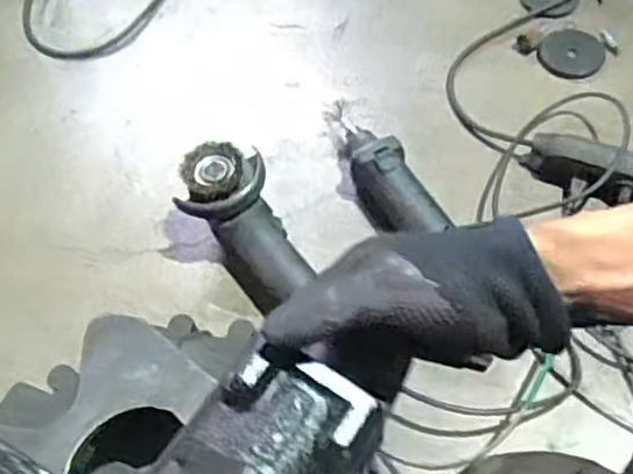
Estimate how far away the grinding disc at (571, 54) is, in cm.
105.0
